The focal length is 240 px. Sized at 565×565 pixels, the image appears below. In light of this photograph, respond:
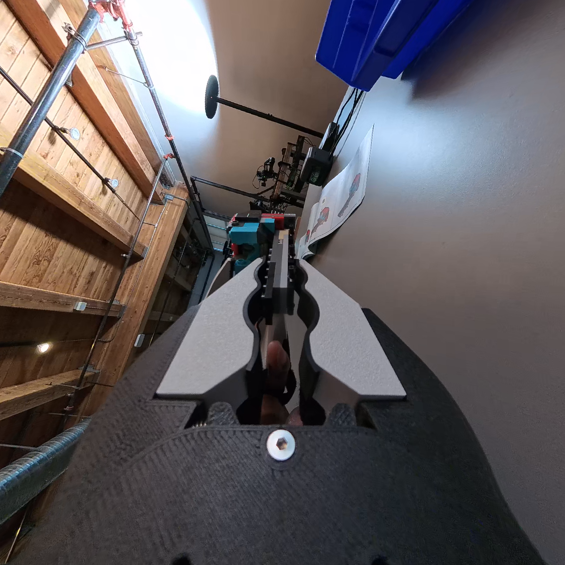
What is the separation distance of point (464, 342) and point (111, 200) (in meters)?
4.891

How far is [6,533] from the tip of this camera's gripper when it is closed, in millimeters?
5761

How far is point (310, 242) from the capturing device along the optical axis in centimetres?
44.4

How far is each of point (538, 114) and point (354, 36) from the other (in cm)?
27.5

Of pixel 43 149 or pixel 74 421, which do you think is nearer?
pixel 43 149

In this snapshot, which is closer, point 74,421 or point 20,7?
point 20,7

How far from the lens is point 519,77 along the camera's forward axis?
0.124 metres

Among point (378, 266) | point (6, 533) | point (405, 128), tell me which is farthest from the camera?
point (6, 533)

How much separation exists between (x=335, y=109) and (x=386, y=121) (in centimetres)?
315.0

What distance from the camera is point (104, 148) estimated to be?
340.9 centimetres

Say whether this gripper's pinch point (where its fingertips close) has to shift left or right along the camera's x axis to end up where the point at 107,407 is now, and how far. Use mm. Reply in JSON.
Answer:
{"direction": "left", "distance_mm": 43}

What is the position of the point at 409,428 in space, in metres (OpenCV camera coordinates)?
(0.031, 0.036, 0.058)

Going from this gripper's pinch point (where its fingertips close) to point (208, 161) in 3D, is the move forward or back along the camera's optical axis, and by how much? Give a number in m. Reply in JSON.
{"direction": "forward", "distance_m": 3.993}

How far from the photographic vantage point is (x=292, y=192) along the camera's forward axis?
288.3 cm

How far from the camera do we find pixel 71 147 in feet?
9.257

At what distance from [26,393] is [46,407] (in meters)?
0.974

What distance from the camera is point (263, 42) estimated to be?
7.635ft

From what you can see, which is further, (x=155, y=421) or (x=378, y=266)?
(x=378, y=266)

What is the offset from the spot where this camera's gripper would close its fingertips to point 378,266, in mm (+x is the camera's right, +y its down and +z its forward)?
(89, 0, 63)

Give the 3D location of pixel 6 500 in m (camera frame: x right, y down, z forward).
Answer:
(-2.482, 1.960, 2.132)

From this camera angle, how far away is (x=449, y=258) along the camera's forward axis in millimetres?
138

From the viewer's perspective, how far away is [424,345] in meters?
0.139

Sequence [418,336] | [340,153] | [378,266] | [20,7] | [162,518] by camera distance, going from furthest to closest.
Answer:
[20,7] → [340,153] → [378,266] → [418,336] → [162,518]

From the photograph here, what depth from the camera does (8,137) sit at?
1947 mm

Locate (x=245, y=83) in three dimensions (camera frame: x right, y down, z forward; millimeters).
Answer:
(-422, -2296, 2730)

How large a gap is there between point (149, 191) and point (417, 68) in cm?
530.4

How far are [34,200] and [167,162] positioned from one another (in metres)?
2.438
